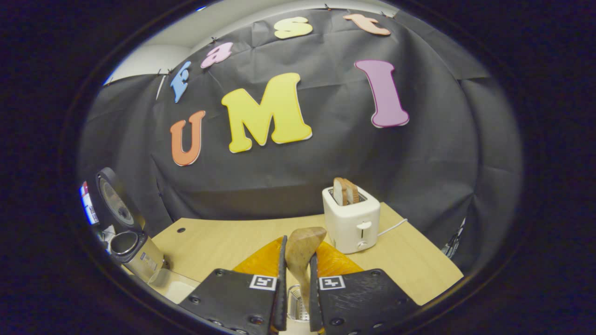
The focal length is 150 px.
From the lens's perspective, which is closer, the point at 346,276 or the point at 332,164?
the point at 346,276

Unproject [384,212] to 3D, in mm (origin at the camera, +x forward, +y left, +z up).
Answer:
(525, -355, -141)

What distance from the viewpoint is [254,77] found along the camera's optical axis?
0.49 metres

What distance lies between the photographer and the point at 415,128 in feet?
1.31

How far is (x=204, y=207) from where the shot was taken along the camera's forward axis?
73.6 centimetres

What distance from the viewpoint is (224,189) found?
0.65 metres

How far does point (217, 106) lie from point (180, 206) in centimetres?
76.1

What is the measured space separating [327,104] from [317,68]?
185mm

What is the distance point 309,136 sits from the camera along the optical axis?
0.50m

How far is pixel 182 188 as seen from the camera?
0.72 meters

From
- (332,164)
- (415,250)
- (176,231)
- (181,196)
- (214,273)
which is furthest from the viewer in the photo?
(181,196)

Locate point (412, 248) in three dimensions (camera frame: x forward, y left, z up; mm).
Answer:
(293, -331, -214)

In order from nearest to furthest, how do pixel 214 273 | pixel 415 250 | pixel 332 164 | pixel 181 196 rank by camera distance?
pixel 214 273 → pixel 415 250 → pixel 332 164 → pixel 181 196

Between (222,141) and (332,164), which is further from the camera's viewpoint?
(222,141)

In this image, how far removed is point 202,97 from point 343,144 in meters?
0.77

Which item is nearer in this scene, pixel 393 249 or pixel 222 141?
pixel 393 249

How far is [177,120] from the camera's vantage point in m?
0.66

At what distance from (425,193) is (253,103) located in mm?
815

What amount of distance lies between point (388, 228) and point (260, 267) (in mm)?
489

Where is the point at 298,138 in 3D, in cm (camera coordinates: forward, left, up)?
(51.5, -1.2, 17.0)

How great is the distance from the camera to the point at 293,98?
475 millimetres

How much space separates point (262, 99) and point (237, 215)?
0.60 m

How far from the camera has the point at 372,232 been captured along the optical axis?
326 mm
